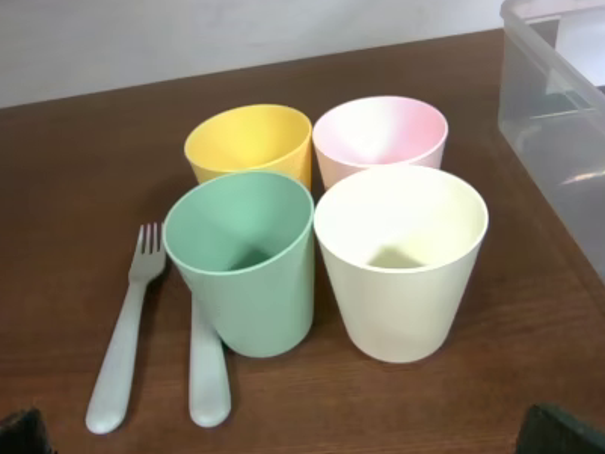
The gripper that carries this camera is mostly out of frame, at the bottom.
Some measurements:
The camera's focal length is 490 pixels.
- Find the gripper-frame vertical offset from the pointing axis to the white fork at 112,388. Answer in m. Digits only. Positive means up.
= -0.112
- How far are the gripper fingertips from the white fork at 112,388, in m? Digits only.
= 0.205
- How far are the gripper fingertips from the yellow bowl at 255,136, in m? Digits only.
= 0.263
